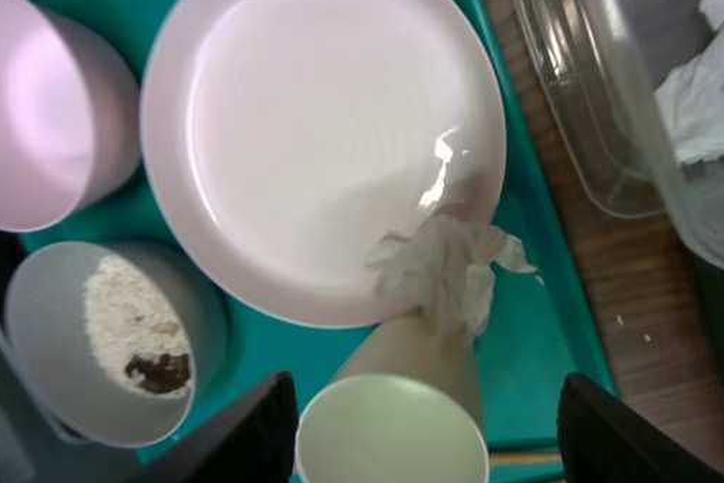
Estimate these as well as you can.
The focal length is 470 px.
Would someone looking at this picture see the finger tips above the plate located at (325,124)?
no
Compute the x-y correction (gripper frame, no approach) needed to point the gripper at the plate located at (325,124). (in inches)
2.1 to the left; 0.7 up
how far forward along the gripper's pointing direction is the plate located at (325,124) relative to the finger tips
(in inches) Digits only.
6.6
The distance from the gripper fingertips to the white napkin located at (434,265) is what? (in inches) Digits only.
4.9
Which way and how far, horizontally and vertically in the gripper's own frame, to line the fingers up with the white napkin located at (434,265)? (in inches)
0.1 to the right; 1.4 down
